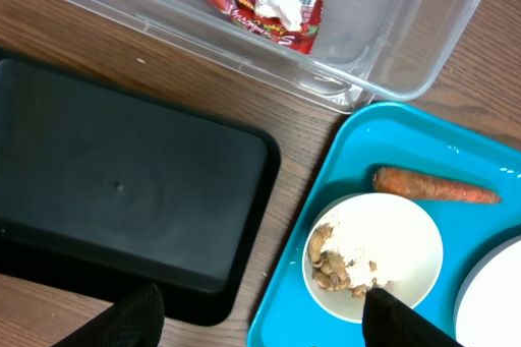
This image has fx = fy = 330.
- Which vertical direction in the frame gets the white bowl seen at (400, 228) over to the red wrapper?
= up
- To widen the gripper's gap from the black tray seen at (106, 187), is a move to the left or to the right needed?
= right
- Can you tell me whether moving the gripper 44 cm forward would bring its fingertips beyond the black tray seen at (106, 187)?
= Yes.
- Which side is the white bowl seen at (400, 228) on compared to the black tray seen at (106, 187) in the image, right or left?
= right
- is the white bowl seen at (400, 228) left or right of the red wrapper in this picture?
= right
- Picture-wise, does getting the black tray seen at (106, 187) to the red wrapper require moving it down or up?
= up
